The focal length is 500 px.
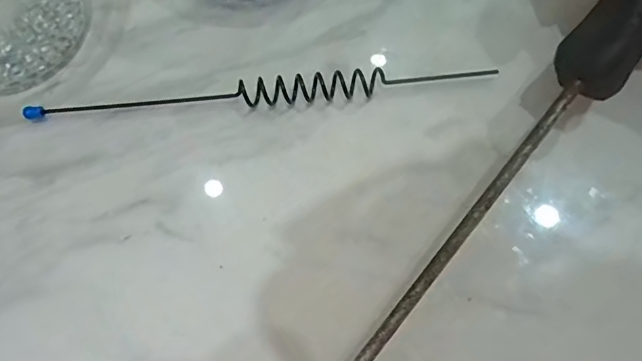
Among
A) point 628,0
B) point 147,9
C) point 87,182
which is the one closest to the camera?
point 628,0

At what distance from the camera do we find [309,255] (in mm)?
188

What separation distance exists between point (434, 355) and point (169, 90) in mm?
150

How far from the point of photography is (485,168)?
0.640 feet

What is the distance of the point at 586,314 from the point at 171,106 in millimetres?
178

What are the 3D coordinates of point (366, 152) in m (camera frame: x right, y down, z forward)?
(0.018, -0.011, 0.201)

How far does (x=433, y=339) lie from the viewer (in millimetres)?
176

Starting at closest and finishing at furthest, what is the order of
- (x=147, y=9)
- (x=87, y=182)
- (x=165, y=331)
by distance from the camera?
(x=165, y=331) < (x=87, y=182) < (x=147, y=9)

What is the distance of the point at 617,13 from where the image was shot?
16.1cm

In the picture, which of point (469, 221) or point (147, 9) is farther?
point (147, 9)

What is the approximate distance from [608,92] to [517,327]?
0.281ft

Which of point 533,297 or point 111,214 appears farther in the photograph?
point 111,214

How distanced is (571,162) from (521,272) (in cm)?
4.8

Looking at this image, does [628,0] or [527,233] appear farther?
[527,233]

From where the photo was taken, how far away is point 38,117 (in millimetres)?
211

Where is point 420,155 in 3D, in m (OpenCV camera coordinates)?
(0.040, -0.010, 0.200)

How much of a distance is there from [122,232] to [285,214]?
0.06 meters

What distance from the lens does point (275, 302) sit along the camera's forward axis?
0.602 feet

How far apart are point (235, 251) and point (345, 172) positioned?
0.173 ft

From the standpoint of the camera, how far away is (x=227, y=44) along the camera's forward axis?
0.22 m

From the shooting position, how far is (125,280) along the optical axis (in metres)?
0.19

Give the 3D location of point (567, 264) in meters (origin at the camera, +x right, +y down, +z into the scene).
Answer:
(0.089, 0.030, 0.181)

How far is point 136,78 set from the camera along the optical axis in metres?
0.22
